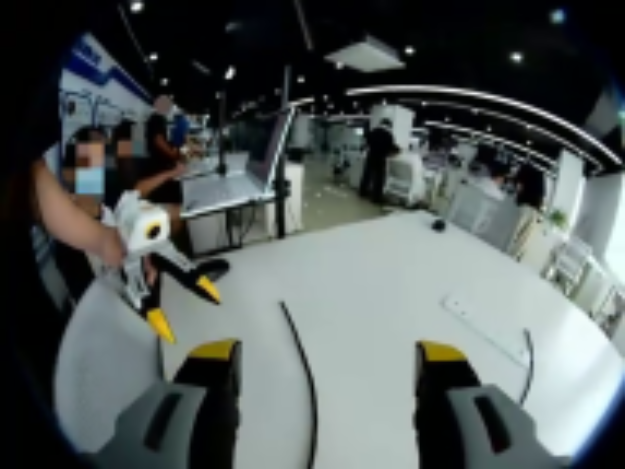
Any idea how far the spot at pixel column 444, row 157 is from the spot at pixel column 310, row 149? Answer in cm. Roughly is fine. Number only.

342

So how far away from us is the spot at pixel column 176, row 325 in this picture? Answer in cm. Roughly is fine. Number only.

31

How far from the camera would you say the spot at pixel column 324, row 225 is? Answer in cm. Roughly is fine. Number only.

244

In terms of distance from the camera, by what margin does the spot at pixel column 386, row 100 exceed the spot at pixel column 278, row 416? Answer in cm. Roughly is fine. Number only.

398

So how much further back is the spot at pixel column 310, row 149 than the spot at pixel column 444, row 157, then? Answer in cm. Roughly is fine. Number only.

227

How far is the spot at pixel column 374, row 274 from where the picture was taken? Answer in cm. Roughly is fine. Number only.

51

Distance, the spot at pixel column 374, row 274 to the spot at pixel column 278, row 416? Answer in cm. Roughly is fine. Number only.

40

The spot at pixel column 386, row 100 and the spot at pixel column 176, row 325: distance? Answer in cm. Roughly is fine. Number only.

576

